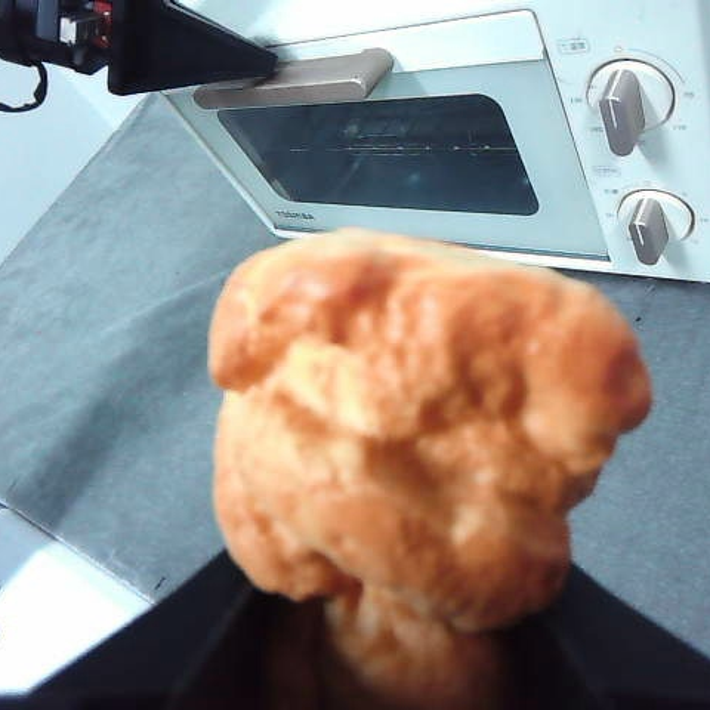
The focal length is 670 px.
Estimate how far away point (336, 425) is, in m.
0.071
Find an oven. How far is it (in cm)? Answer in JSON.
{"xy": [491, 133], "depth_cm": 35.1}
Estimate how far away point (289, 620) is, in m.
0.089
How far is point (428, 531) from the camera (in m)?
0.070
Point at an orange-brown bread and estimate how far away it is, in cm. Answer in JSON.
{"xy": [419, 429], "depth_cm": 7.1}
